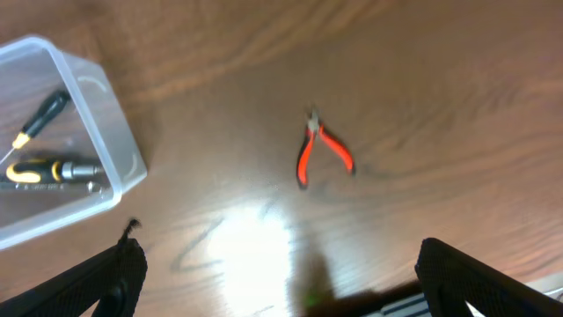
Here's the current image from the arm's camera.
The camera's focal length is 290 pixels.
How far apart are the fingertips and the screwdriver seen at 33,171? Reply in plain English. Looks like 40.5 cm.
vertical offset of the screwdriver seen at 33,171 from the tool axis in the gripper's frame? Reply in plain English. The gripper should go 9.3 cm down.
